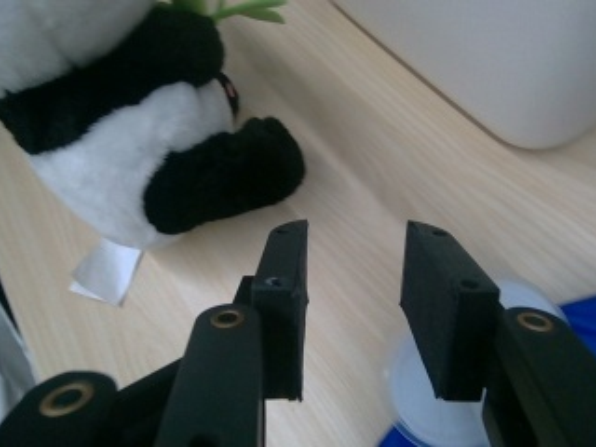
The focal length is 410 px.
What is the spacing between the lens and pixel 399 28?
0.859ft

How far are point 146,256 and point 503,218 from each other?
0.767 feet

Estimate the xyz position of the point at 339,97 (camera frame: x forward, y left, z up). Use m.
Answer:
(0.297, -0.031, 0.093)

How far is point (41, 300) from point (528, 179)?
33.3 centimetres

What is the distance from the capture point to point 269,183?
0.753 feet

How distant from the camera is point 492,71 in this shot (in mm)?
210

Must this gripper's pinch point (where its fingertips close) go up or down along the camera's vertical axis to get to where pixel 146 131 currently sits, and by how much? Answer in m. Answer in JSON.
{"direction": "up", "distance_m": 0.052}

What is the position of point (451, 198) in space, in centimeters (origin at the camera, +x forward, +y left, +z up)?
(24.8, -9.6, 1.6)

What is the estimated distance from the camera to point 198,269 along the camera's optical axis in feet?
0.886

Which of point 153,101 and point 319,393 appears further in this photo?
point 319,393

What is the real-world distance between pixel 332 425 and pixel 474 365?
16.5cm

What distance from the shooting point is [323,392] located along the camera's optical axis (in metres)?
0.223

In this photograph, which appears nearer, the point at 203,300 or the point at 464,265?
the point at 464,265

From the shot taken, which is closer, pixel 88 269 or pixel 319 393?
pixel 319 393

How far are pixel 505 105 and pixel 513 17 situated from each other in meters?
0.055

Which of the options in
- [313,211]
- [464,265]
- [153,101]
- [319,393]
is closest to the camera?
[464,265]

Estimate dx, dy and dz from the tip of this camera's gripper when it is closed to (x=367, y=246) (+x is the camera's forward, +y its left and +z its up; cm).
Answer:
(13.7, -3.0, -0.6)

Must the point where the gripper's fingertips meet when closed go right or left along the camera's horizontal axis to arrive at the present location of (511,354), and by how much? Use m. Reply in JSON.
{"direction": "right", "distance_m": 0.020}

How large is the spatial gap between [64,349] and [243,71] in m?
0.240

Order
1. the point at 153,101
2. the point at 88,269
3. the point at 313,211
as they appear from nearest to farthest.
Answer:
the point at 153,101 < the point at 313,211 < the point at 88,269

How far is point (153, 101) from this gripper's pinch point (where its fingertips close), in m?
0.133

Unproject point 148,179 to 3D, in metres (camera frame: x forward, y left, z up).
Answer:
(0.204, 0.074, 0.022)

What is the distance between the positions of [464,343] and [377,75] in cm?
26.2

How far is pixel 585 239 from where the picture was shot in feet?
0.724

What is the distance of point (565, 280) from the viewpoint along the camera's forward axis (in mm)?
215

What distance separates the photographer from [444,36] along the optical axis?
0.744ft

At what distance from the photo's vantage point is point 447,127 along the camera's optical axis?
0.267 metres
